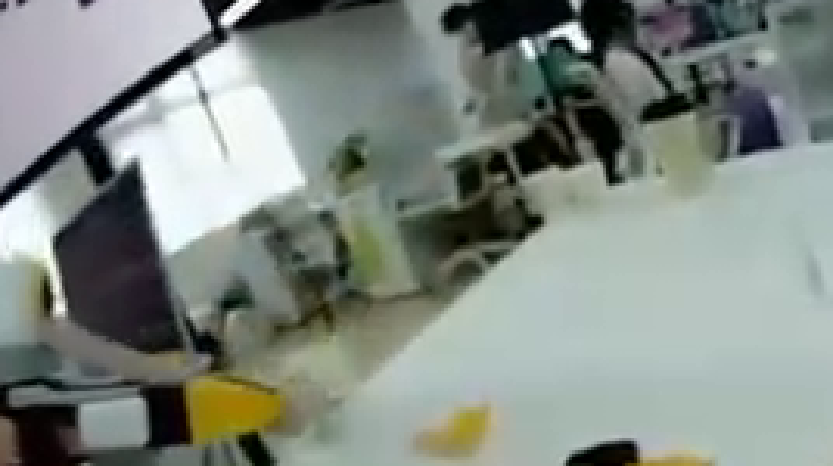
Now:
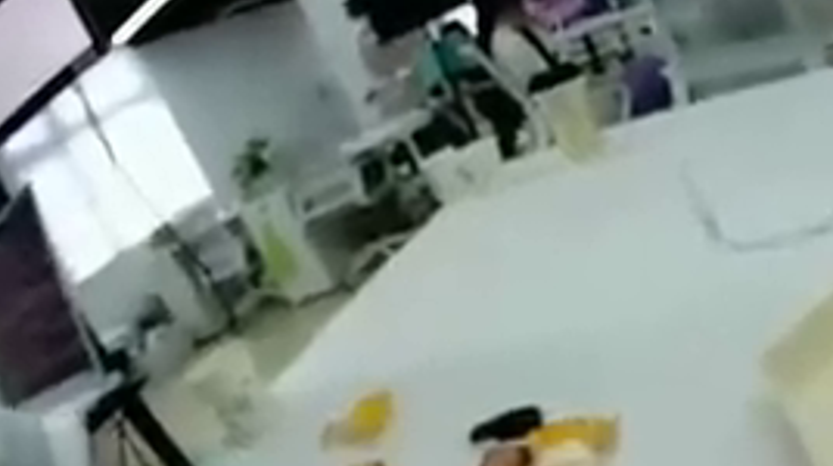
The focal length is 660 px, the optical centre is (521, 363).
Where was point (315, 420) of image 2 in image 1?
[407, 427]
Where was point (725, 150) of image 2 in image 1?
[830, 199]
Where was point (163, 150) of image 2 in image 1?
[262, 136]
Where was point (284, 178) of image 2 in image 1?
[379, 176]
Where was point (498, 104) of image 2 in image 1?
[599, 123]
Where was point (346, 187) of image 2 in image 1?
[441, 192]
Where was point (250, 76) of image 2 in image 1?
[352, 71]
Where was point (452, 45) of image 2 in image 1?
[557, 59]
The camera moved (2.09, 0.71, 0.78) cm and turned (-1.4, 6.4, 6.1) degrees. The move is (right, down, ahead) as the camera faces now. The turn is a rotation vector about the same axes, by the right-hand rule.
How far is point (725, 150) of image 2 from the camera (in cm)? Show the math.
Same point in image 1: (830, 199)
Lens distortion: too large to triangulate
Depth by eye ≈ 73.9 cm
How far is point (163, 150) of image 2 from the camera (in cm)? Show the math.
Same point in image 1: (262, 136)
Lens distortion: too large to triangulate
Depth by eye ≈ 428.8 cm
